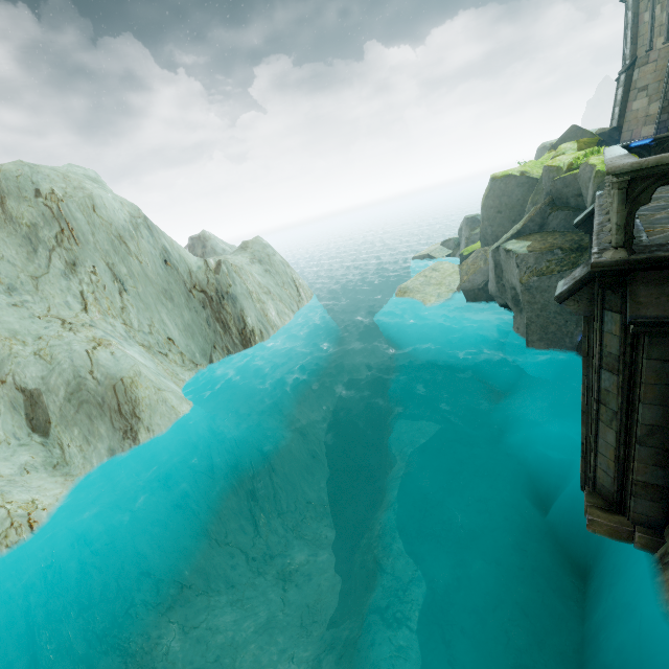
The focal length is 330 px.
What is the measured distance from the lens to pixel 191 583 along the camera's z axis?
13180 mm

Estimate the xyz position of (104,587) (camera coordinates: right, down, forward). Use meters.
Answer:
(-7.97, 8.77, 11.57)

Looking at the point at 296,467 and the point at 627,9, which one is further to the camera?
the point at 627,9

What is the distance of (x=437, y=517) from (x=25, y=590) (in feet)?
45.2

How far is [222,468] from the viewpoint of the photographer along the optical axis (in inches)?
659

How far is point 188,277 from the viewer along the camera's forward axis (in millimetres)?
21875

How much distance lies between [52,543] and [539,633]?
49.7ft

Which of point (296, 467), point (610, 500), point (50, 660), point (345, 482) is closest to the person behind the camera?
point (610, 500)

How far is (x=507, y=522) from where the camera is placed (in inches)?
450

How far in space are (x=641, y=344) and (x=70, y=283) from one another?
22.6m

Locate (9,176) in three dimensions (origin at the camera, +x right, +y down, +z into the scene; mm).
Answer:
(-16799, -8196, 17312)

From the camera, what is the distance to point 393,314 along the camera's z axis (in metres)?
24.2

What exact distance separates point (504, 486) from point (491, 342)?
7763 millimetres

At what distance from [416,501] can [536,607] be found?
4680 mm

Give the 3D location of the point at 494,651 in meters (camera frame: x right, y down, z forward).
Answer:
(4.07, 8.04, 8.48)

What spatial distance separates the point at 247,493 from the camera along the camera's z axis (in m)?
17.5

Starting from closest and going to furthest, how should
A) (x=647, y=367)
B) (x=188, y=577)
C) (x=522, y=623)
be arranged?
1. (x=647, y=367)
2. (x=522, y=623)
3. (x=188, y=577)

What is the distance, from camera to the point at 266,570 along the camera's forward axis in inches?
614

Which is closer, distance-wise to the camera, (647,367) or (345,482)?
(647,367)

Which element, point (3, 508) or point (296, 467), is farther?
point (296, 467)

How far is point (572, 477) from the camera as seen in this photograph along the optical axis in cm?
1041

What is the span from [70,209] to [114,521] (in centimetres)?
1622

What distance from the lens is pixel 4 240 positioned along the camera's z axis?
54.6ft
